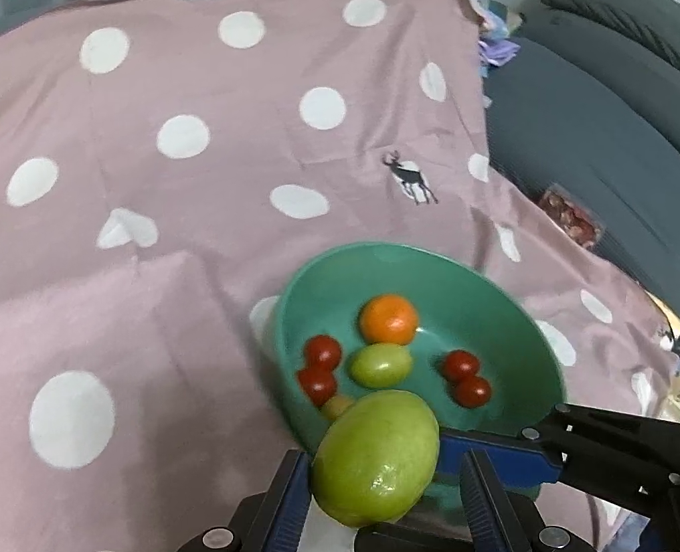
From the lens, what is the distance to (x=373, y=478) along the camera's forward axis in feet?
0.32

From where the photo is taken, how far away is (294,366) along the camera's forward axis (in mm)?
291

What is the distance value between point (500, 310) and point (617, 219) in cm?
48.2

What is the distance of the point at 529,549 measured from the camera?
6.1 centimetres

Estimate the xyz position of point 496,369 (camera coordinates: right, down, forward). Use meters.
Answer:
(0.131, 0.076, 0.321)

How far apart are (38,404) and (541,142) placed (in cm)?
81.1

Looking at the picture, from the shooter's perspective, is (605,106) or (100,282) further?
(605,106)

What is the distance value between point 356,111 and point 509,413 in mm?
468

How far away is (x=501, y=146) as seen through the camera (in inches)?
27.50

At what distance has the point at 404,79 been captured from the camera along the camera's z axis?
583 millimetres

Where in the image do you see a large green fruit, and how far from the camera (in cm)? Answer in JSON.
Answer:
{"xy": [376, 462], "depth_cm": 10.1}

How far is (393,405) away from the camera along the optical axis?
0.12 m

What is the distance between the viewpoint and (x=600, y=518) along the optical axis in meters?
0.26

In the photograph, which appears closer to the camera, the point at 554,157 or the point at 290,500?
the point at 290,500

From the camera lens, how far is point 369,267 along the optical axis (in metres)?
0.33

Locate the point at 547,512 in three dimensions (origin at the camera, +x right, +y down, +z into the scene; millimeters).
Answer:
(161, 181, 252)

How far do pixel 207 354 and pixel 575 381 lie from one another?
1.241ft

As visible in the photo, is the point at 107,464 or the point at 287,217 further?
the point at 287,217
